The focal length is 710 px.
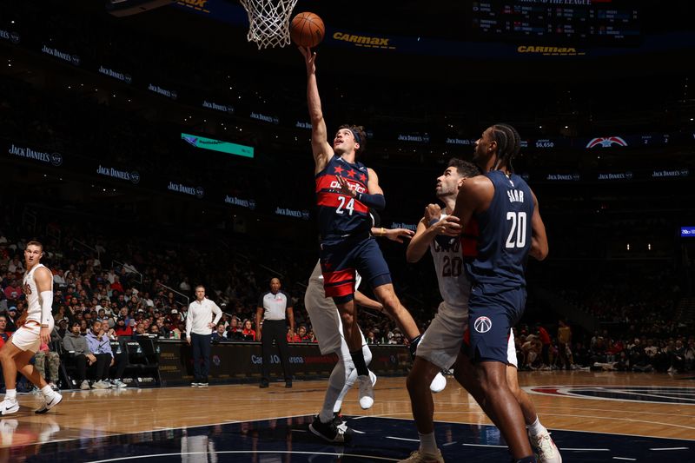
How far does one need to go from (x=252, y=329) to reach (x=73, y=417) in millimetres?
12790

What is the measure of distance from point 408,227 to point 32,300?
3041 cm

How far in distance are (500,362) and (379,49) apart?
110ft

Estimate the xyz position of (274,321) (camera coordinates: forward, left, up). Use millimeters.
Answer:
(13266, 1357, -1691)

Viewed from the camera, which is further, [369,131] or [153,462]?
[369,131]

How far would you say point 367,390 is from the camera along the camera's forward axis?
226 inches

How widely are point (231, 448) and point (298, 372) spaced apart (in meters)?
12.6

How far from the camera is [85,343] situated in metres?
13.1

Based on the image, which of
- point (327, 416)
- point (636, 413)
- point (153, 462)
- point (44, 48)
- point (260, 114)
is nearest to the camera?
point (153, 462)

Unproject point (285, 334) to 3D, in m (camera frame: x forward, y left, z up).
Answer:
(13.44, 1.18, -1.94)

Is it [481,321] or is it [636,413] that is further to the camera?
[636,413]

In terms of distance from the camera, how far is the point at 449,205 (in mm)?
5270

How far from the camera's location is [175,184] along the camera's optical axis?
28406 millimetres

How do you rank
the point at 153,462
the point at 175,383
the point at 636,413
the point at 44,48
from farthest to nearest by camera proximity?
the point at 44,48, the point at 175,383, the point at 636,413, the point at 153,462

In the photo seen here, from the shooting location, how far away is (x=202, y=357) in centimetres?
1429

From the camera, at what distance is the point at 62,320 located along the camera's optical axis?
13.5m

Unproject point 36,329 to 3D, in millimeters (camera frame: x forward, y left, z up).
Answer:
(7973, 3493, -1104)

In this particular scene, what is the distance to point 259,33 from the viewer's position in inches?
399

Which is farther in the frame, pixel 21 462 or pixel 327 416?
pixel 327 416

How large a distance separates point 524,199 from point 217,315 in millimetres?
10889

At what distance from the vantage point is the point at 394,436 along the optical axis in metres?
6.15

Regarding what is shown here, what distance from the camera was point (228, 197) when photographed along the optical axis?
30.7 metres

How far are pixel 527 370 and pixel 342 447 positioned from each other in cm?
2058
